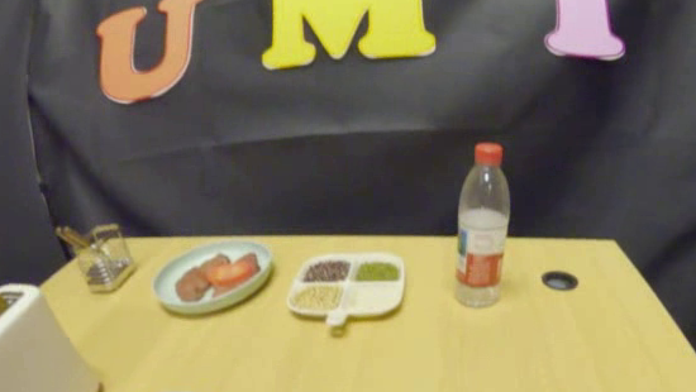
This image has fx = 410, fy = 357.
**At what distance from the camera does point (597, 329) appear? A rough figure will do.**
about 0.40 m

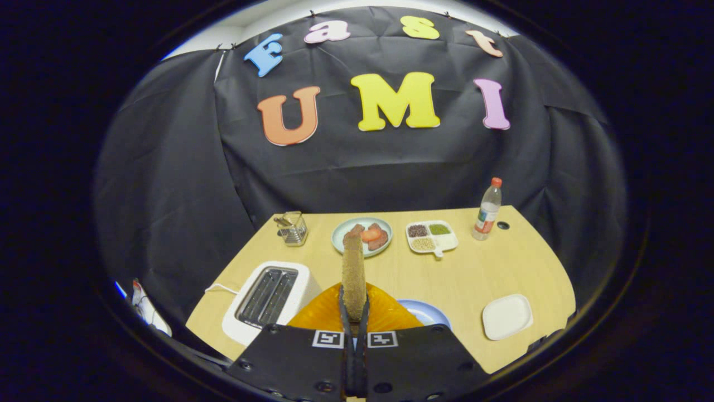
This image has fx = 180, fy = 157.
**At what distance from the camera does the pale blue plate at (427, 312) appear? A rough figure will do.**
about 0.30 m

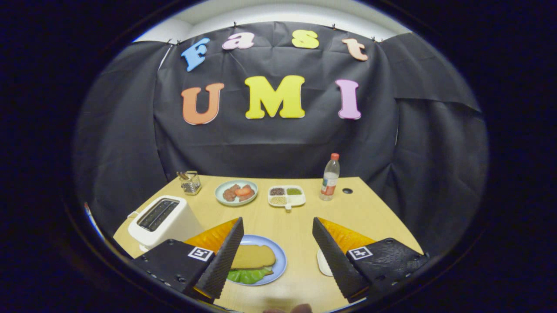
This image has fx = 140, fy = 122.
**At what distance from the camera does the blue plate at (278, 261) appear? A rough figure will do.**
about 0.28 m

